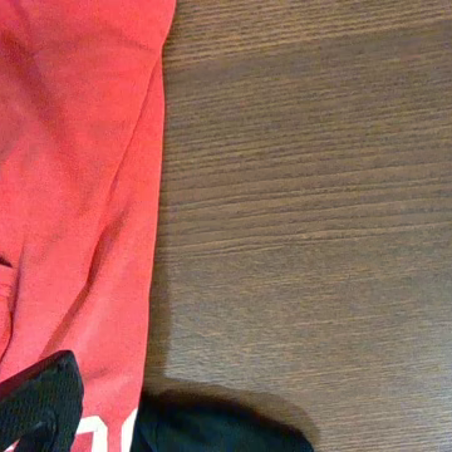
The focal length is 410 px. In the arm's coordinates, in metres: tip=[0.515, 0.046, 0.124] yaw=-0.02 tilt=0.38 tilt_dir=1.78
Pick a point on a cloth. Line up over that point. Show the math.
Cloth: at (21, 80)
Spot straight below the gripper: (300, 267)
Gap right in the picture ≈ -0.141 m
Gap up in the picture ≈ 0.095 m
Picture right, in the arm's axes = (cos(yaw), sin(yaw)) = (cos(-0.02), sin(-0.02)) = (1.000, -0.020)
Picture up, in the arm's axes = (-sin(yaw), cos(yaw)) = (0.020, 1.000)
Move = gap right × picture right + gap up × picture up = -0.141 × (1.000, -0.020) + 0.095 × (0.020, 1.000) = (-0.139, 0.098) m
Goal = tip + move = (0.515, 0.046) + (-0.139, 0.098) = (0.376, 0.144) m
Length of the move = √((-0.139)² + 0.098²) = 0.170 m
Lined up to begin with (within 0.02 m)? 0.170 ≥ 0.02, so no
